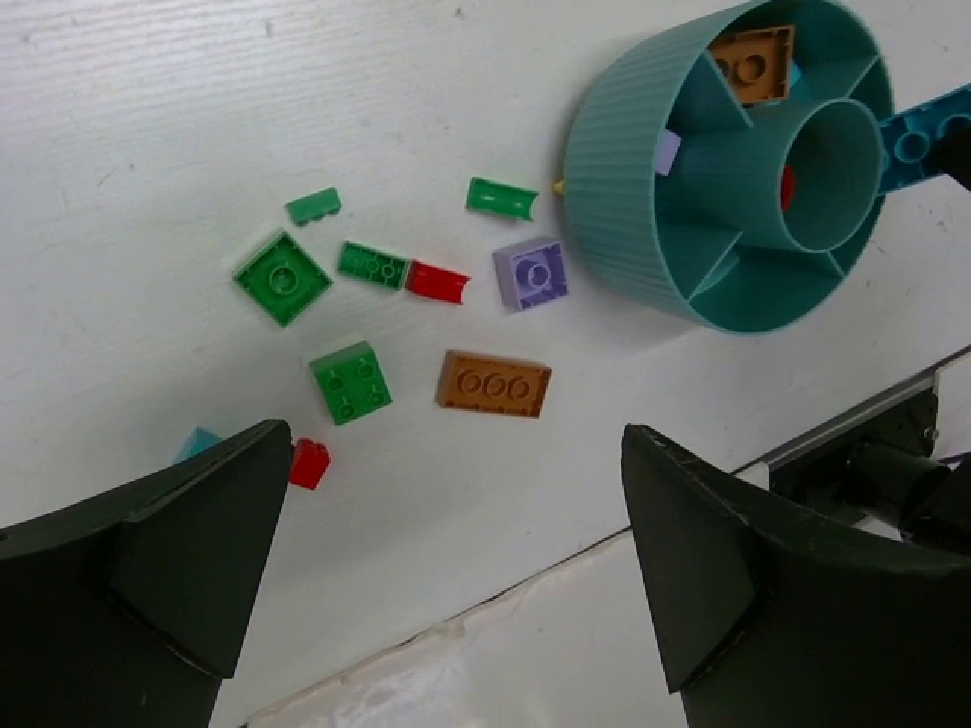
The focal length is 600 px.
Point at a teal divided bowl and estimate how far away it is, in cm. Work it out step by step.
Location: (700, 243)
Edges: (565, 166), (882, 166)
Apparent size = 882 - 565 = 317 px
Physical size ≈ 14.0 cm
Distance = focal length × physical size / apparent size = 600 × 14.0 / 317 = 26.5 cm
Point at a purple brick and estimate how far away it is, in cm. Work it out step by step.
Location: (531, 272)
Edges: (500, 282), (563, 266)
Apparent size = √((563 - 500)² + (282 - 266)²) = 65 px
Physical size ≈ 3.6 cm
Distance = focal length × physical size / apparent size = 600 × 3.6 / 65 = 33.2 cm
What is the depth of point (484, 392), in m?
0.345
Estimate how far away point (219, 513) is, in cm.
11.1
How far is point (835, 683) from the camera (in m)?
0.064
